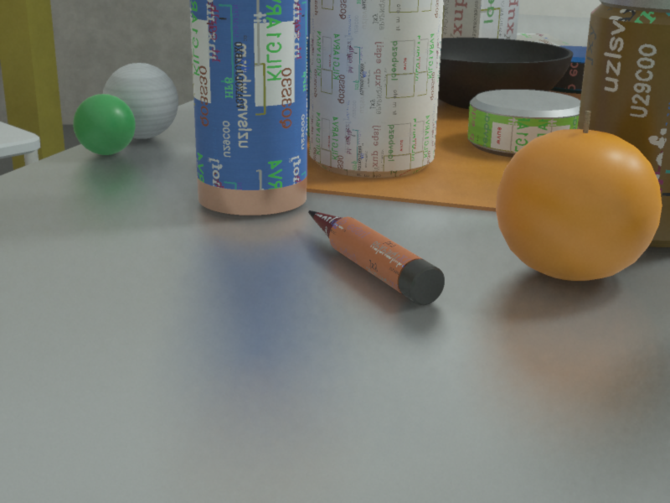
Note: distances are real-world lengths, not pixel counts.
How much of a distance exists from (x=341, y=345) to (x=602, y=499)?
0.13 metres

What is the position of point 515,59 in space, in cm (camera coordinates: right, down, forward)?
(17.4, -18.6, 85.7)

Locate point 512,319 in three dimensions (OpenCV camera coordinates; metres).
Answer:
(0.079, 0.030, 0.392)

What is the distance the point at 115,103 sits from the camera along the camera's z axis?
0.62m

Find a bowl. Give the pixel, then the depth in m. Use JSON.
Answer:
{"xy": [497, 75], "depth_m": 0.734}

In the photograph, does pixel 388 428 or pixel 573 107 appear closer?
pixel 388 428

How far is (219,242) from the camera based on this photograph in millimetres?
475

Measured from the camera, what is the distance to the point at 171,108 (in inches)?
26.12

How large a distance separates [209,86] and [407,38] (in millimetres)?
135

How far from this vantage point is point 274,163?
0.50 metres

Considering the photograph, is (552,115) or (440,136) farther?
(440,136)

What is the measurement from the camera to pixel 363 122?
22.31 inches

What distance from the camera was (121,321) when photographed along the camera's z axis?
0.38 metres

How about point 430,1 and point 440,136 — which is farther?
point 440,136

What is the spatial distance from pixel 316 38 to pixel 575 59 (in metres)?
0.38

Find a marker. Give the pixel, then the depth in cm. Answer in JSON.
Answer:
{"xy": [383, 257], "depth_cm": 41.8}

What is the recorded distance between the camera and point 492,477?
28.3cm

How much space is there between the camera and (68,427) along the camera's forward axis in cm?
30.6

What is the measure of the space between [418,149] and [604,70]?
0.15 meters
